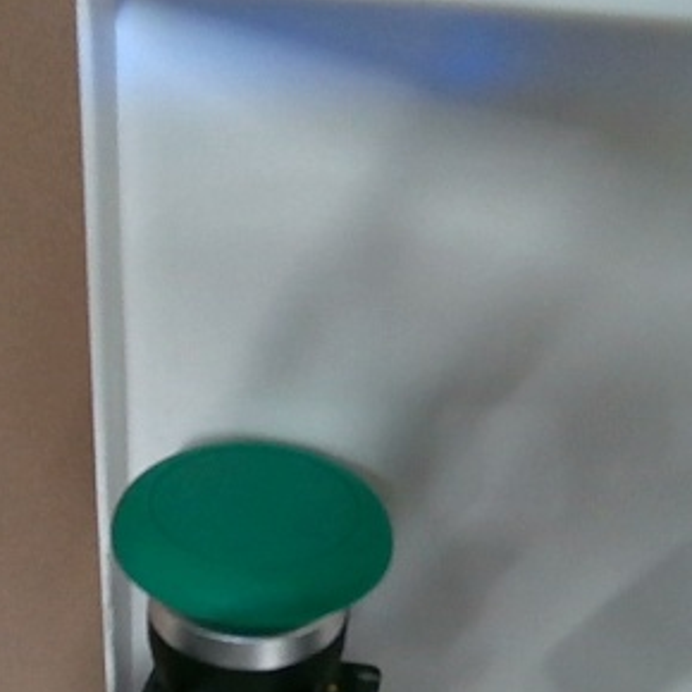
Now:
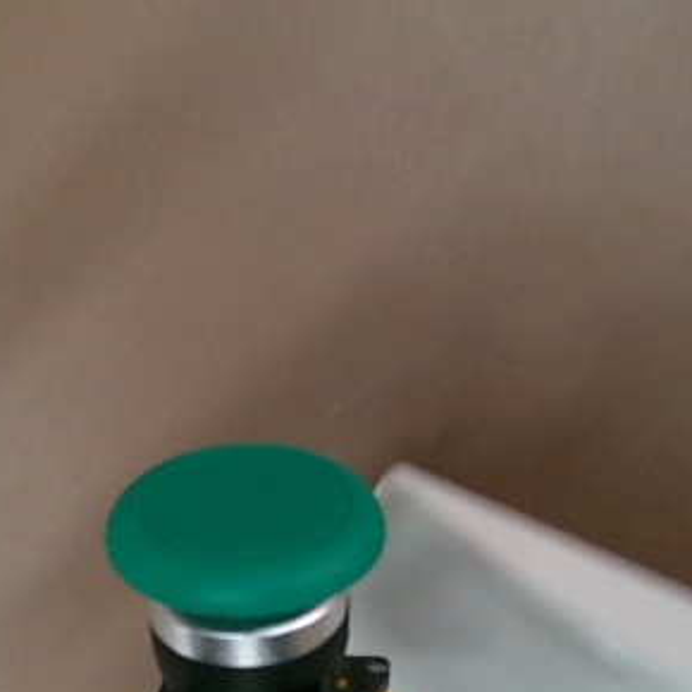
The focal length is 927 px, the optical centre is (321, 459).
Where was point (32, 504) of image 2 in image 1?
out of view
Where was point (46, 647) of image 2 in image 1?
out of view
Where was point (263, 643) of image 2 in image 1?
moved
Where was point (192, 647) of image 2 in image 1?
moved
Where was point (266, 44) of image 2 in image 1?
out of view
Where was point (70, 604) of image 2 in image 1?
out of view
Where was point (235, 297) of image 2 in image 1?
out of view
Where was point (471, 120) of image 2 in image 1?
out of view
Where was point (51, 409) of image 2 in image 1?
out of view
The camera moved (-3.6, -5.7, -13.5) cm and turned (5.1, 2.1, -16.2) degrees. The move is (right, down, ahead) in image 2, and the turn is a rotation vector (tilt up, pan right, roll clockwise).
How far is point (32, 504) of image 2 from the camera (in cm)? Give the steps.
Same point in image 1: out of view, so can't triangulate
Depth by eye ≈ 37.4 cm
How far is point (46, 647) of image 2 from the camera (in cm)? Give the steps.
Same point in image 1: out of view, so can't triangulate
Depth by eye ≈ 39.5 cm
